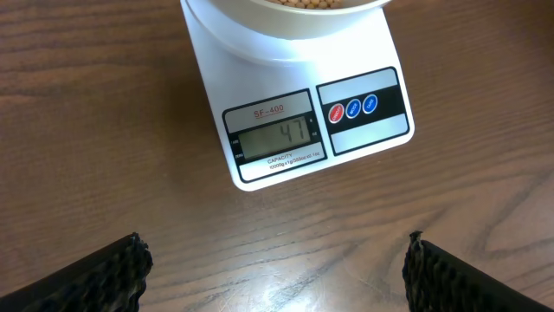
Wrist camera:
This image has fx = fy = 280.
For a 2in opening, is the display narrow enough? Reply YES or NO.
Answer: YES
Give me a length estimate for the display. Round it.
Answer: Looks like 2in.
Tell me which of the scale and the white bowl is more distant from the lens.
Answer: The scale sits farther back.
